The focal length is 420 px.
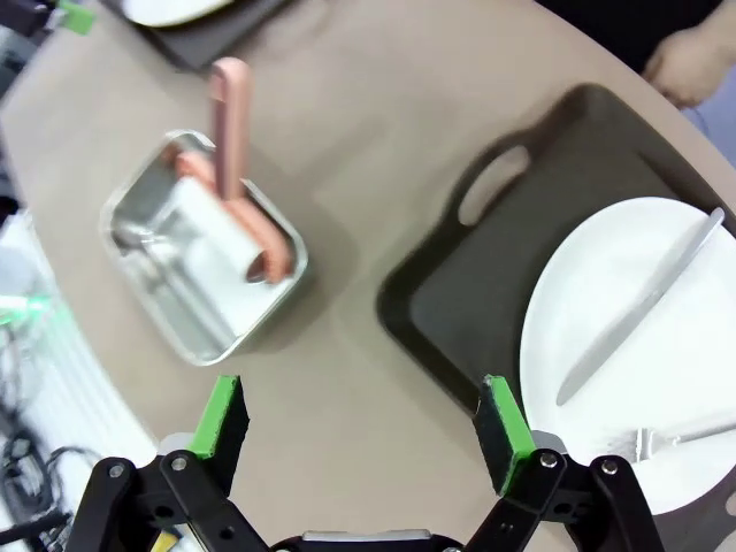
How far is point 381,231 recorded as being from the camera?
13.38 inches

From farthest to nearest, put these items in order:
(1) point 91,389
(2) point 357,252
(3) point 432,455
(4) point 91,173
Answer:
(1) point 91,389, (4) point 91,173, (2) point 357,252, (3) point 432,455

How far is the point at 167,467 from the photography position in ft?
0.282

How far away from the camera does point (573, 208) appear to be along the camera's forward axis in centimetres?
31.7

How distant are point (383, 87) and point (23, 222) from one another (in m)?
0.746

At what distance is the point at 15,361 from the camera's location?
0.563 meters

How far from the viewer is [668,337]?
28.0 centimetres

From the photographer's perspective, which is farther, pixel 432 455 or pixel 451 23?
pixel 451 23

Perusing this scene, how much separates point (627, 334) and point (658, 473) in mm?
124

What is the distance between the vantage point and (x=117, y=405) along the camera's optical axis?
1.705 ft

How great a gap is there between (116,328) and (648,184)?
1.740ft

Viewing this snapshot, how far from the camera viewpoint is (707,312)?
0.919 ft

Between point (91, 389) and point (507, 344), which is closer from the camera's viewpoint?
point (507, 344)

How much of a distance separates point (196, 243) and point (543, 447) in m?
0.350

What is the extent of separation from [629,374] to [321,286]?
0.263 m

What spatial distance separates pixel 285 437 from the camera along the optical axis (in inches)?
12.86

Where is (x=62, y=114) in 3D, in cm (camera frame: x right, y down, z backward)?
(-43.6, -23.8, -43.9)

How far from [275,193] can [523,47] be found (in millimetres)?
283

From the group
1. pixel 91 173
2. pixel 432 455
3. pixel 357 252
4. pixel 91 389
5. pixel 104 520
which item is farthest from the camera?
pixel 91 389

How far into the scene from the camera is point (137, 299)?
1.211 feet

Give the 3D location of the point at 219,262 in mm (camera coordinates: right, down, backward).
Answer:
(-137, -18, -359)

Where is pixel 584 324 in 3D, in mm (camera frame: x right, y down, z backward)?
(169, 34, -298)

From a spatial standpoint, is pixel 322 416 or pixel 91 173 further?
pixel 91 173
